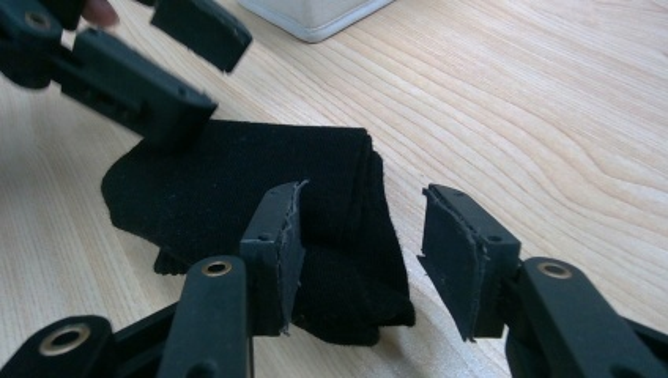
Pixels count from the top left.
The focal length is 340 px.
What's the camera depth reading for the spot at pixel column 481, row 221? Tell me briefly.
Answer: Close to 7.8cm.
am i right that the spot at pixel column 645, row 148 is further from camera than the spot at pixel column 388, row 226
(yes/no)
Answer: Yes
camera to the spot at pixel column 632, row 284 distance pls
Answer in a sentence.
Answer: It's roughly 12.3cm from the lens.
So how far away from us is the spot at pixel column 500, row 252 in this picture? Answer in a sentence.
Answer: It's 7.0cm away.
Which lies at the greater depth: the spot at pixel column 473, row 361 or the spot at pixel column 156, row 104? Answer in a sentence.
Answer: The spot at pixel column 473, row 361 is deeper.
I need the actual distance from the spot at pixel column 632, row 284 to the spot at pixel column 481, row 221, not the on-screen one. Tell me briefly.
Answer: roughly 9.1cm
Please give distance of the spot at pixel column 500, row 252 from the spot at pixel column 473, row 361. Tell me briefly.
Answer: Around 6.3cm.
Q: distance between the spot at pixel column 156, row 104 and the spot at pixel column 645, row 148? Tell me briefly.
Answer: Estimated: 20.4cm.
